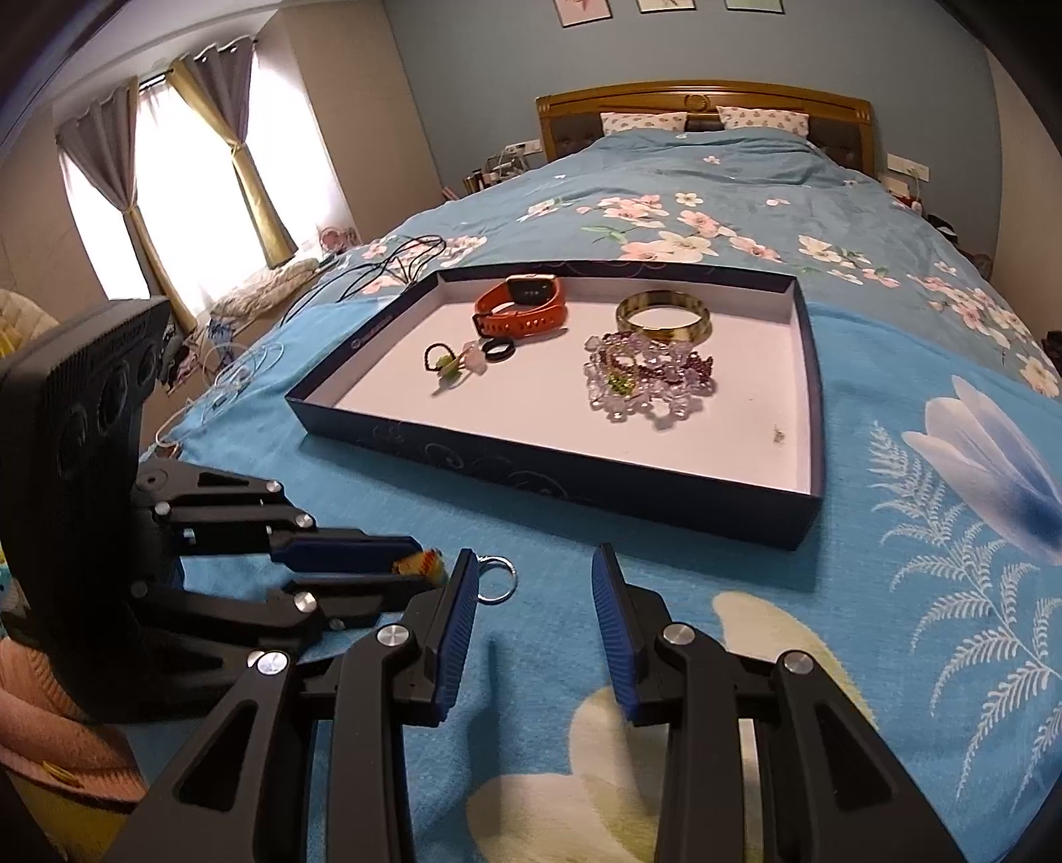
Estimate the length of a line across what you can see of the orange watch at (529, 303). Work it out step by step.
True size: about 6.4 cm
Edges: (472, 317), (563, 295)
Apparent size = sqrt((563 - 472)^2 + (317 - 295)^2) = 94 px
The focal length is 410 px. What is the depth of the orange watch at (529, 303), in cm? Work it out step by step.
Distance = focal length * true size / apparent size = 410 * 6.4 / 94 = 27.9 cm
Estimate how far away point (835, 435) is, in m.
0.156
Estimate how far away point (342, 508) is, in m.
0.197
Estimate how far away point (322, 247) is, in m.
2.105
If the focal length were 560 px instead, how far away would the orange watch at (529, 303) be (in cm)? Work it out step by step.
Distance = focal length * true size / apparent size = 560 * 6.4 / 94 = 38.1 cm
